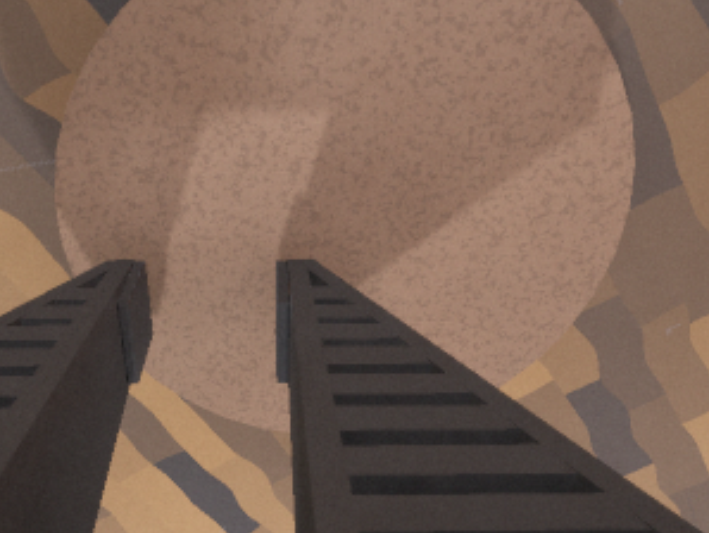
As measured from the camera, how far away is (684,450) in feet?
0.492

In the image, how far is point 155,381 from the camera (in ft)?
0.403

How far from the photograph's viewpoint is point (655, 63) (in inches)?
4.00

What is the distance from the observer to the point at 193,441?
13.3 centimetres

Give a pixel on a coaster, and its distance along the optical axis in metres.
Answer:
(348, 143), 0.097 metres

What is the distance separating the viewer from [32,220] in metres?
0.100

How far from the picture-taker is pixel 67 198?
0.313 ft

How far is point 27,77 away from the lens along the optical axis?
0.088 meters
